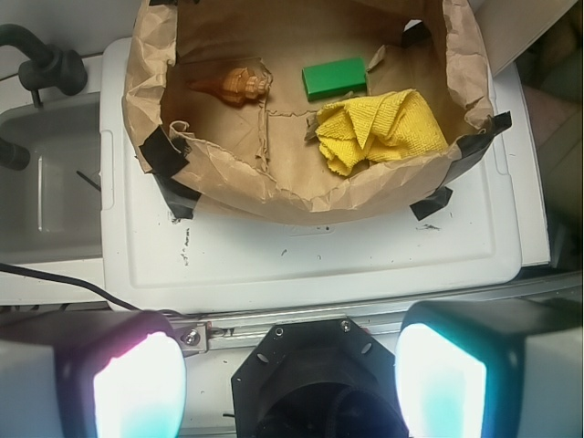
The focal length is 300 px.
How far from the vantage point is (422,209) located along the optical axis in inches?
11.12

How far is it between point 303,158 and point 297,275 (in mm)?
113

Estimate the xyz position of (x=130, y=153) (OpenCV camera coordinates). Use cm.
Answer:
(-14.9, -7.1, 29.9)

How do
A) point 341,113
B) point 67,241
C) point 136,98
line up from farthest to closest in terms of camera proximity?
point 67,241 > point 341,113 > point 136,98

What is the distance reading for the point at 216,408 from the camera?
0.28 metres

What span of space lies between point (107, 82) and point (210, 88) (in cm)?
11.9

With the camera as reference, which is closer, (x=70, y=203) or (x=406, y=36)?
(x=406, y=36)

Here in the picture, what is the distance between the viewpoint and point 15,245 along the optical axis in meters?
0.36

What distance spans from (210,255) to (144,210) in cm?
7.9

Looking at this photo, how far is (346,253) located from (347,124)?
0.12 meters

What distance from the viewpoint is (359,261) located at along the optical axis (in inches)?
11.21

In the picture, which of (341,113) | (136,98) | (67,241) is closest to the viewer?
(136,98)

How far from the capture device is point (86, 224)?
375 mm

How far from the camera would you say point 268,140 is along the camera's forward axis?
0.30 meters

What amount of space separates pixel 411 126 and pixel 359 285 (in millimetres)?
147

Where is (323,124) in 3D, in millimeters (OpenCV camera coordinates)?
(41, -88, 267)

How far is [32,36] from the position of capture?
0.26 meters

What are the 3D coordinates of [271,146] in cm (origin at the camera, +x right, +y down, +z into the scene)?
(-0.6, -7.6, 29.7)

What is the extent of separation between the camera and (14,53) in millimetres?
302

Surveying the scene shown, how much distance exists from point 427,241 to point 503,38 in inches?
8.35

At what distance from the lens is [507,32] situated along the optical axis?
25.8 cm

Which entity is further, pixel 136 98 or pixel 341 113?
pixel 341 113
